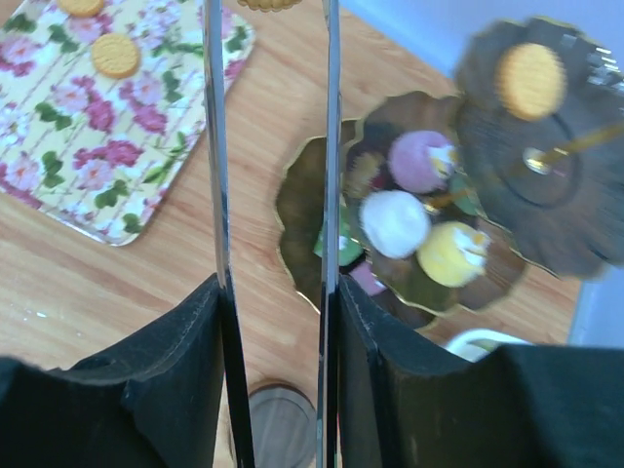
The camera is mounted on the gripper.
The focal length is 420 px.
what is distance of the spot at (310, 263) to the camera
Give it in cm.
It's roughly 45.0 centimeters from the lens.

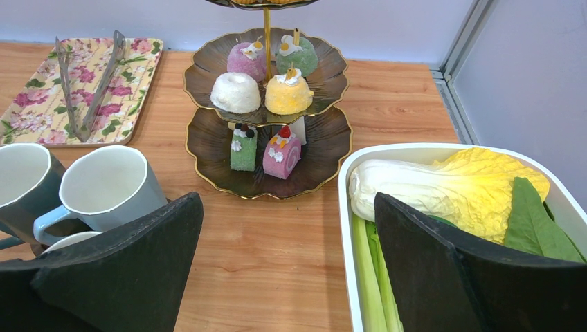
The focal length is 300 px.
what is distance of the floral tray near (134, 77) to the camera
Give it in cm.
It's roughly 56.6 centimeters from the lens.

